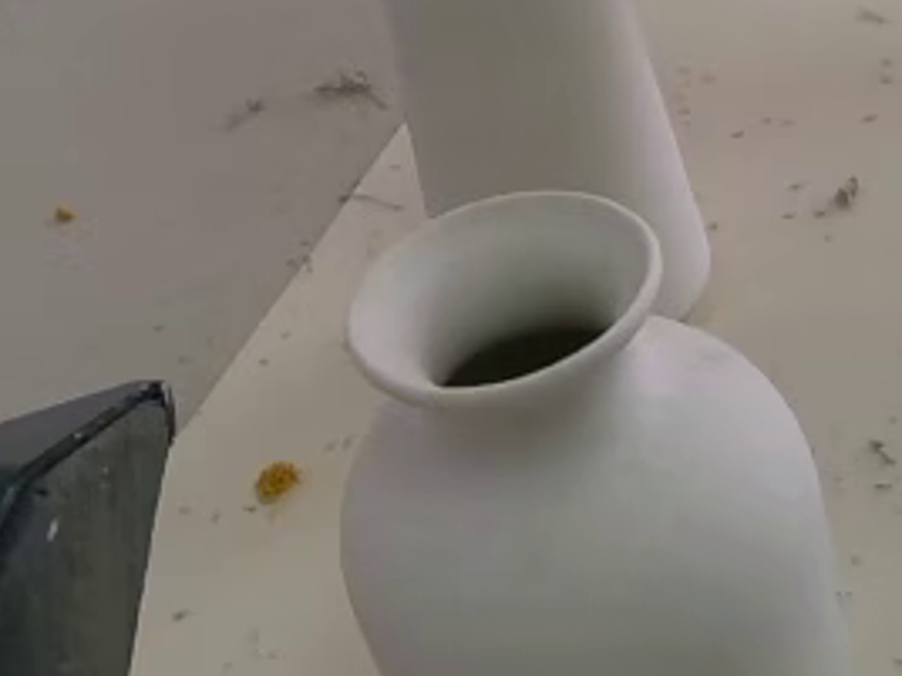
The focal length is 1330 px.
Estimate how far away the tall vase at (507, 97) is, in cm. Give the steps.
Real span ~ 6.7 cm
Edge pixels: (410, 127), (645, 55)
Span in the image = sqrt((645 - 410)**2 + (127 - 55)**2) = 246 px
Depth = focal length * real span / span in the image = 1330 * 6.7 / 246 = 36.2 cm
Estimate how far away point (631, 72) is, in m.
0.356
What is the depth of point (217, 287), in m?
0.476
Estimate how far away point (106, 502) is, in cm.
8.9
